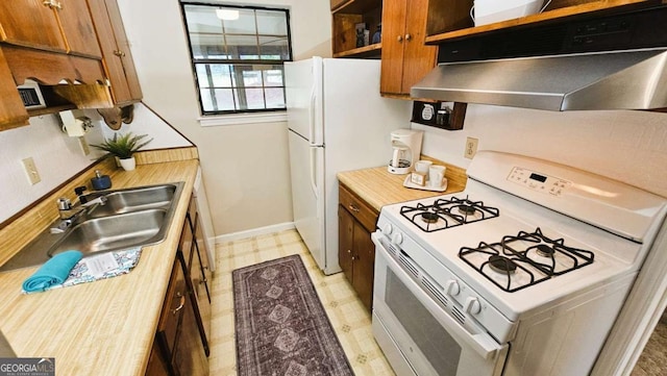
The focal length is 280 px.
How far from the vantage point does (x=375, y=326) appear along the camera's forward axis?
166cm

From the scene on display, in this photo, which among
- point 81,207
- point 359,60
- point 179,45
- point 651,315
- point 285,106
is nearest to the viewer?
point 651,315

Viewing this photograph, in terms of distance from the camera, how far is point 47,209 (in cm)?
132

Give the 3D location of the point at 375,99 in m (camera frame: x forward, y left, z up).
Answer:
(1.95, -0.29, 0.62)

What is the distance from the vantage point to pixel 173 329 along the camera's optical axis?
3.26 feet

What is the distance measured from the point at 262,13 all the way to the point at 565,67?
2311 millimetres

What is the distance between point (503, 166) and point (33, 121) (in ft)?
7.76

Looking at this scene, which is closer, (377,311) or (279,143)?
(377,311)

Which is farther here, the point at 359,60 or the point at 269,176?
the point at 269,176

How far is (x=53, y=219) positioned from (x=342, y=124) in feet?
5.37

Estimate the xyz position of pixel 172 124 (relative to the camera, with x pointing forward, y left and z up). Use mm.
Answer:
(2314, 1337, 528)

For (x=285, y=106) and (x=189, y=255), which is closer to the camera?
(x=189, y=255)

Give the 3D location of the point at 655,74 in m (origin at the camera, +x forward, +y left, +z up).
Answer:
(0.69, -0.80, 0.28)

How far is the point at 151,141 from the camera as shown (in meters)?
2.30

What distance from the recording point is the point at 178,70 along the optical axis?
2201 millimetres

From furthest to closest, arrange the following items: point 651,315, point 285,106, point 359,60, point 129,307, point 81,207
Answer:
point 285,106 > point 359,60 > point 81,207 > point 651,315 > point 129,307

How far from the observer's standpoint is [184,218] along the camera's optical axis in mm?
1399

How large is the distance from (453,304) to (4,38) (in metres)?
1.54

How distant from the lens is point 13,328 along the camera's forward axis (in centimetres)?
77

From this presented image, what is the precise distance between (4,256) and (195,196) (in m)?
0.95

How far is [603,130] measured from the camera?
1.07 meters

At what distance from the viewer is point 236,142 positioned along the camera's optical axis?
2.54 m

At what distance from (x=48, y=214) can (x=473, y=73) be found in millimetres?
2027
